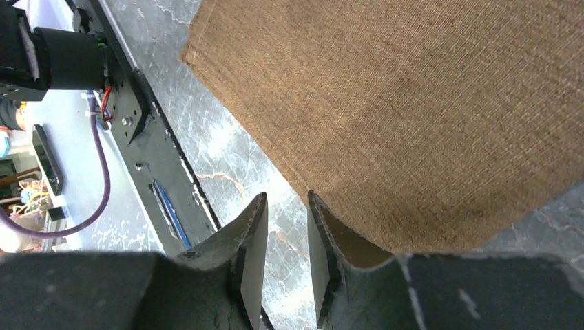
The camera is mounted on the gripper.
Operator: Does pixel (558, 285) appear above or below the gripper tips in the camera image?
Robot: below
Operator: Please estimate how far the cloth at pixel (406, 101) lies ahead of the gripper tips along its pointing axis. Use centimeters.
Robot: 3.5 cm
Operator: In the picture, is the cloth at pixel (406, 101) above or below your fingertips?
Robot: above
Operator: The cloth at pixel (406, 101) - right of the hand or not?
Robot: yes
